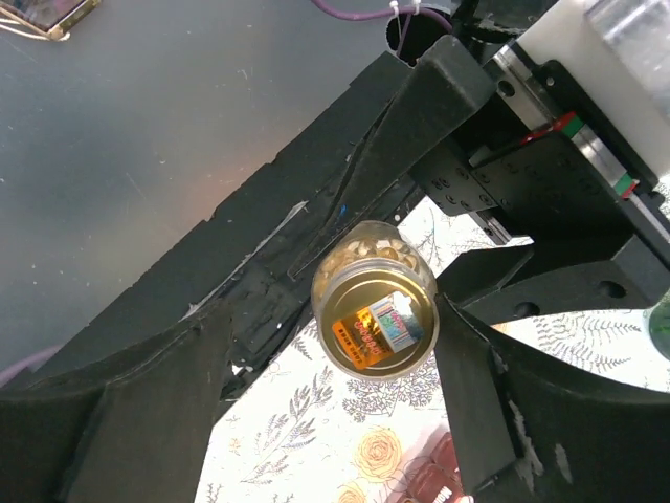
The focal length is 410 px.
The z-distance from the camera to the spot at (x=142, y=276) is thirty-five centimetres.
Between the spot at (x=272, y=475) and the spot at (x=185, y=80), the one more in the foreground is the spot at (x=272, y=475).
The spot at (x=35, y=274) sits thirty-four centimetres from the camera.
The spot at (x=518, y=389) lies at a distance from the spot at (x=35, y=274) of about thirty-nine centimetres.
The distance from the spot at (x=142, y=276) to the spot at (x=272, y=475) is nineteen centimetres.
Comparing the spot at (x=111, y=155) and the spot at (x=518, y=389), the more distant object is the spot at (x=111, y=155).
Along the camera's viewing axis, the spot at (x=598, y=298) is thirteen centimetres out.
